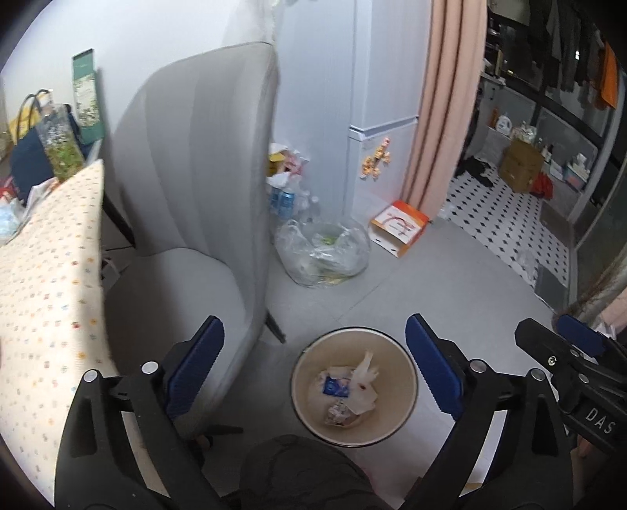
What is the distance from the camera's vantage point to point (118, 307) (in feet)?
1.42

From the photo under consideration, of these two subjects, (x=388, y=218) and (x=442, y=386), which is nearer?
(x=442, y=386)

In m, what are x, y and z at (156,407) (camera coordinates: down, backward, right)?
(0.045, -0.047, -0.045)

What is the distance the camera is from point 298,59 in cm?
67.9

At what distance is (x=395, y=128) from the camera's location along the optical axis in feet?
2.71

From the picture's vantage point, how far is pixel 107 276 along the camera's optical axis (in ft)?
2.33

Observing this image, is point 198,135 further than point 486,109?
No

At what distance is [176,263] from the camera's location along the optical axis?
53.6 cm

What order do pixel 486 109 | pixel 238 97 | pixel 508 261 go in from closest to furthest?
1. pixel 238 97
2. pixel 508 261
3. pixel 486 109

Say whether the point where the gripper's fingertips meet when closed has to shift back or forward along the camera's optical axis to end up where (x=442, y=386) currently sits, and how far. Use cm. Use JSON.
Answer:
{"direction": "back", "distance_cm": 6.1}

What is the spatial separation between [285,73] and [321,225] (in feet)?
2.12

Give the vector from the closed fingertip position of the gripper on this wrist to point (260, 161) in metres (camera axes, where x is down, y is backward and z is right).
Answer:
(-0.143, -0.143, -0.063)

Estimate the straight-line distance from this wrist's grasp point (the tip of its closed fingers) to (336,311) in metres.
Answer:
0.83

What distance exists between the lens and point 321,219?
1005mm

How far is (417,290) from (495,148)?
2.09 meters

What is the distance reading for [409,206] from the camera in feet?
3.92

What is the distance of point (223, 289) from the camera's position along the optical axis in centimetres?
49.1

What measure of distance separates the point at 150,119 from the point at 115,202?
53.8 centimetres

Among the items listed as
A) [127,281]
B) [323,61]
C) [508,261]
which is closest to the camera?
[127,281]

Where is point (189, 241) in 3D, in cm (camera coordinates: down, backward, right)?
(-2.6, -55.7, -31.6)

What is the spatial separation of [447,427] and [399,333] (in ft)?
1.45

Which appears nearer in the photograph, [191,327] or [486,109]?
[191,327]

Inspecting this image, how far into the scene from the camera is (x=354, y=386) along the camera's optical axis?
22.48 inches

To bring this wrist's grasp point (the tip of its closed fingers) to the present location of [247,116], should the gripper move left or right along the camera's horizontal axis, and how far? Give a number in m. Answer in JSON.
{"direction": "left", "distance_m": 0.081}

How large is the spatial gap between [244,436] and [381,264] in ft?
3.01

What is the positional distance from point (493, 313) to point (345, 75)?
3.830ft

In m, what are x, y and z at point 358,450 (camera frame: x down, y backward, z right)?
(0.653, -0.582, 0.149)
